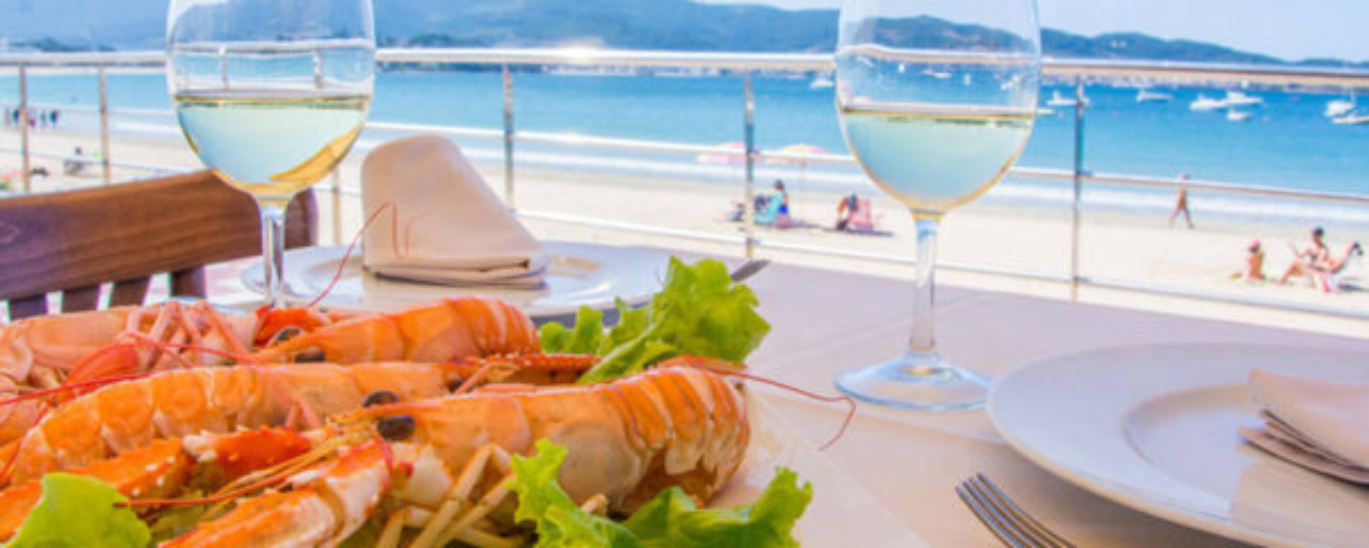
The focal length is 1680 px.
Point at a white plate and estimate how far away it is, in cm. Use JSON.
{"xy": [553, 297], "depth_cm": 95.5}
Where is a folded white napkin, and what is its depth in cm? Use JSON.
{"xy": [441, 220], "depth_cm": 102.6}
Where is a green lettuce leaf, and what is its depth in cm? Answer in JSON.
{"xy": [669, 325], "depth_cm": 77.0}
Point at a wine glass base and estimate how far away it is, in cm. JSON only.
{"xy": [916, 384], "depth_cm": 82.1}
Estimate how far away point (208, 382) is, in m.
0.717
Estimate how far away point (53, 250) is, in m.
1.168
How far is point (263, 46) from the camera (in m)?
0.829
